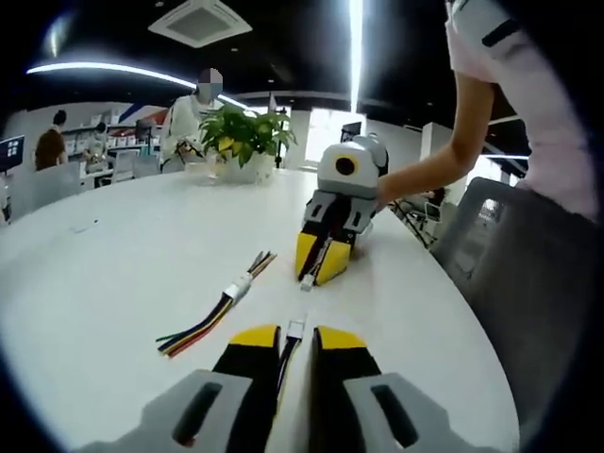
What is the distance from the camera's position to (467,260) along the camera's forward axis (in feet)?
0.694

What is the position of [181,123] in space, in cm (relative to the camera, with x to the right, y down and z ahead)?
(-86.4, -80.3, 108.3)

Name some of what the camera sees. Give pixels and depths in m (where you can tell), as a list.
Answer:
- spare joined cable (219, 307)
- white socket (308, 281): 0.179 m
- white table (114, 255)

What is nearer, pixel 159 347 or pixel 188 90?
pixel 159 347

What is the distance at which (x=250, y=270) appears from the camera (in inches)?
7.42

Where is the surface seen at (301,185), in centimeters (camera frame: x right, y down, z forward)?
(0.1, -21.0, 84.0)

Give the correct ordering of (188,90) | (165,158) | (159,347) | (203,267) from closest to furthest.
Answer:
1. (159,347)
2. (203,267)
3. (165,158)
4. (188,90)

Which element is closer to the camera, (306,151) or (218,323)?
(218,323)

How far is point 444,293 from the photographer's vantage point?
0.183 m

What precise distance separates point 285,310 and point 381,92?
4666mm

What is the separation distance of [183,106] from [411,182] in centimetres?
156.0

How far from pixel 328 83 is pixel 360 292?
473.2 centimetres

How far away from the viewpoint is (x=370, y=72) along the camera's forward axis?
101.64 inches

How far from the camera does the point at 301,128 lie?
491.2 cm

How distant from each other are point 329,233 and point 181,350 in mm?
198

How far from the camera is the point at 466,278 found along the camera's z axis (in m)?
0.197

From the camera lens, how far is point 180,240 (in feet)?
0.753

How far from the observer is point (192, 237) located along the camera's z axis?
24.3cm
